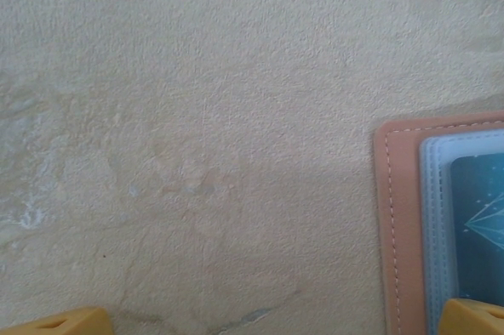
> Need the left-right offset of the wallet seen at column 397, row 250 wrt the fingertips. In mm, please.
About 37 millimeters to the right, I think.
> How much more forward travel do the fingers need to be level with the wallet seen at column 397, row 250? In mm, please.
12 millimeters in the pointing direction.
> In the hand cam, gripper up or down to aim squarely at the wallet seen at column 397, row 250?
It has to go up to point at the wallet seen at column 397, row 250.
